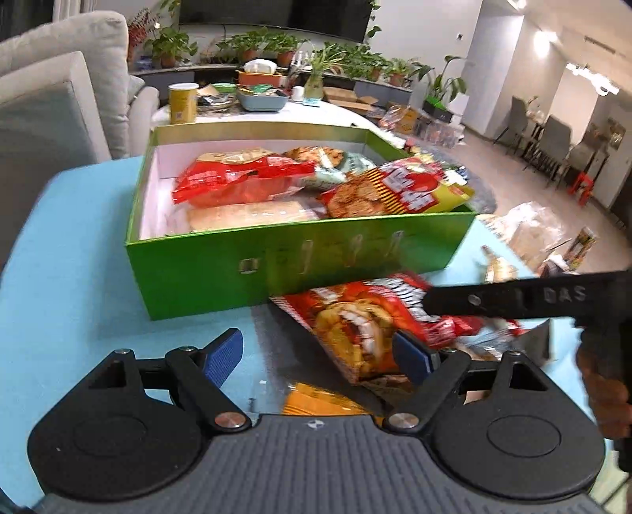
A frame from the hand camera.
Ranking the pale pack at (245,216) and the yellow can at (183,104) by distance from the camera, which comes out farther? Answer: the yellow can
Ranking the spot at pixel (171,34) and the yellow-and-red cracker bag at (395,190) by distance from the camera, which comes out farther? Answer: the spot at pixel (171,34)
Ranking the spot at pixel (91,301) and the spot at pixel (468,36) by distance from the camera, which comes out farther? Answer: the spot at pixel (468,36)
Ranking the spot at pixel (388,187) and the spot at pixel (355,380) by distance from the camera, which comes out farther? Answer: the spot at pixel (388,187)
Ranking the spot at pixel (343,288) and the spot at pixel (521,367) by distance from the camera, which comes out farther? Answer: the spot at pixel (343,288)
